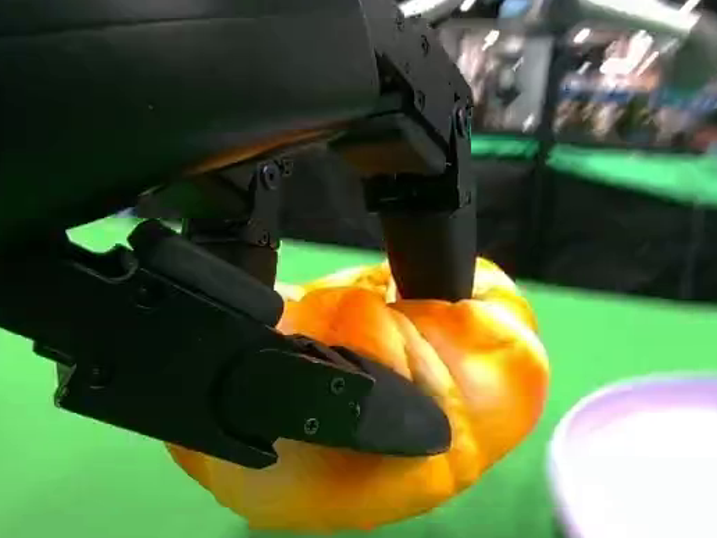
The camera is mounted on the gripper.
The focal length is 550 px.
the spot at 285,264 farther than the spot at 239,495 by (meters) = 0.443
the spot at 50,533 z-depth (meters) = 0.191
the spot at 575,417 observed depth (meters) = 0.226
spatial distance the spot at 575,417 to the spot at 285,264 (meters) = 0.387
nearer item, the spot at 671,64 vs the spot at 696,191 = spot at 696,191
the spot at 184,513 camera distance (meters) = 0.201
